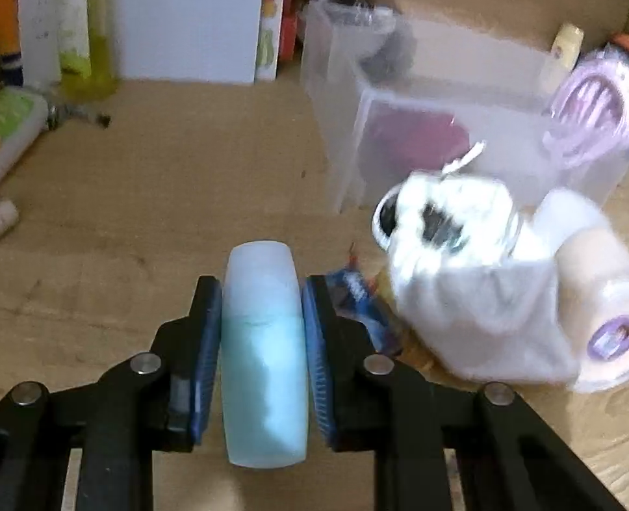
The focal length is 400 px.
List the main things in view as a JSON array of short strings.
["black gripper fingers", "pale blue bottle", "white cloth bag", "clear plastic bin", "bottle of yellow liquid", "small dark blue packet", "pale pink container with a purple label", "light purple object", "white panel"]
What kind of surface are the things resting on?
They are resting on a light brown surface that looks like wood.
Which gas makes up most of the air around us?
Nitrogen
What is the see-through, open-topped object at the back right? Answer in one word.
Bin
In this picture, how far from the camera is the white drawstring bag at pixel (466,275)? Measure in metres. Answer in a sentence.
Seen from the camera, the white drawstring bag at pixel (466,275) lies at a depth of 0.146 m.
